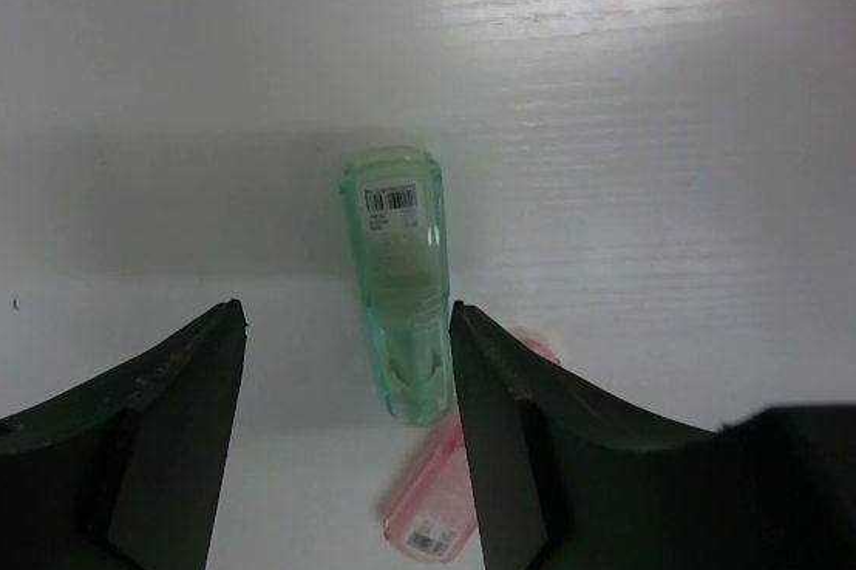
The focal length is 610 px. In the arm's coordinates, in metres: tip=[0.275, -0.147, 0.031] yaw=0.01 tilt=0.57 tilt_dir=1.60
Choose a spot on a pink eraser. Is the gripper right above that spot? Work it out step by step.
Pink eraser: pixel (447, 496)
Spot straight below the gripper: (349, 277)
Error right in the picture ~ 0.029 m
Error up in the picture ~ -0.072 m
Picture right, in the arm's axes = (cos(yaw), sin(yaw)) = (cos(0.01), sin(0.01)) = (1.000, 0.010)
Picture up, in the arm's axes = (-sin(yaw), cos(yaw)) = (-0.010, 1.000)
Move = error right * picture right + error up * picture up = 0.029 * (1.000, 0.010) + (-0.072) * (-0.010, 1.000) = (0.030, -0.072) m
Goal = tip + move = (0.275, -0.147) + (0.030, -0.072) = (0.305, -0.219) m
Length of the move = sqrt(0.030**2 + (-0.072)**2) = 0.078 m
Lined up (within 0.02 m)? 0.078 >= 0.02, so no
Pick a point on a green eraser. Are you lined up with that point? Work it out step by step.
Green eraser: pixel (397, 280)
Spot straight below the gripper: (349, 277)
Error right in the picture ~ 0.014 m
Error up in the picture ~ 0.003 m
Picture right, in the arm's axes = (cos(yaw), sin(yaw)) = (cos(0.01), sin(0.01)) = (1.000, 0.010)
Picture up, in the arm's axes = (-sin(yaw), cos(yaw)) = (-0.010, 1.000)
Move = error right * picture right + error up * picture up = 0.014 * (1.000, 0.010) + 0.003 * (-0.010, 1.000) = (0.014, 0.003) m
Goal = tip + move = (0.275, -0.147) + (0.014, 0.003) = (0.289, -0.144) m
Length of the move = sqrt(0.014**2 + 0.003**2) = 0.014 m
Lined up (within 0.02 m)? 0.014 < 0.02, so yes
